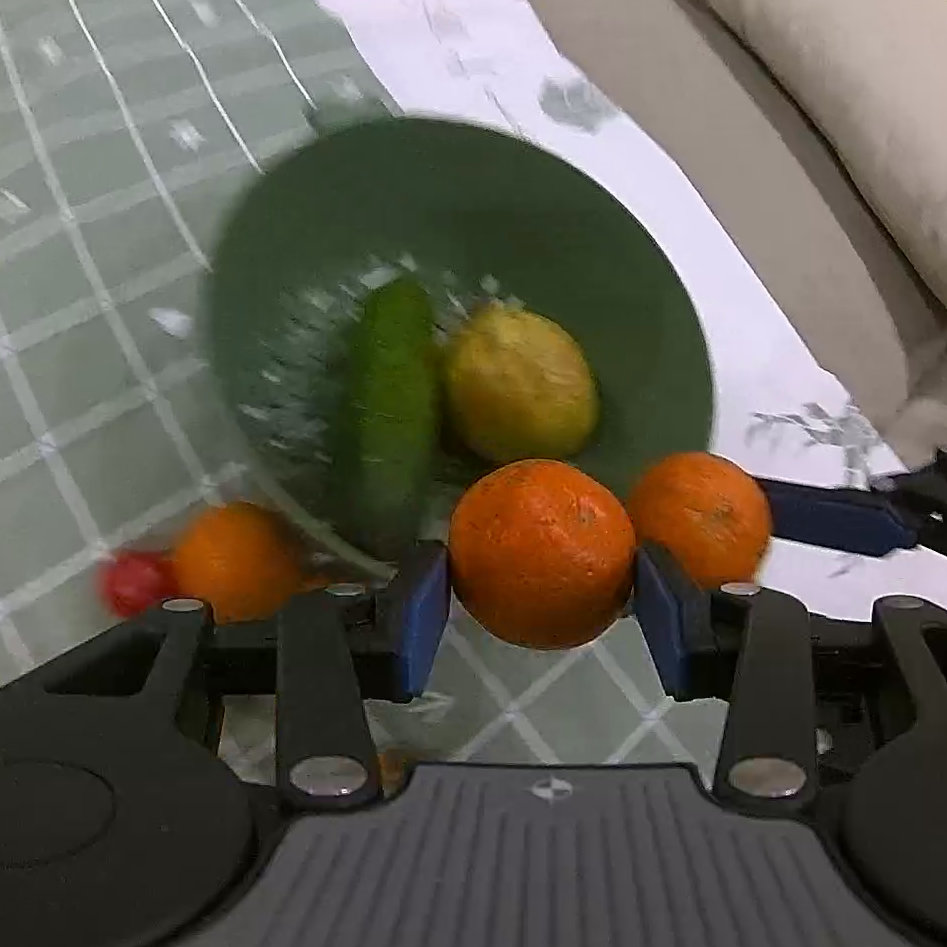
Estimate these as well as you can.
Question: Up or down: where is the orange @ (543, 542) in the image relative to the green bowl @ (471, 208)?
Answer: Down

Question: To bring the orange @ (543, 542) to the small red fruit @ (137, 578), is the motion to the right or to the left in the image?
Answer: Left

Question: which direction in depth does the green bowl @ (471, 208) travel to get to the small red fruit @ (137, 578): farther from the camera or closer to it?
Answer: Closer

Question: right or left: where does the green bowl @ (471, 208) have to go to get to the small red fruit @ (137, 578)?
Answer: Left

Question: Compared with 0.089 m, is the orange @ (543, 542) narrower?
Answer: Yep

Question: With the orange @ (543, 542) as the destination, does the small red fruit @ (137, 578) travel closer to the camera or farther from the camera?
Answer: Closer

Question: With the small red fruit @ (137, 578) as the reference, is the green bowl @ (471, 208) down or up on screen?
Answer: Up

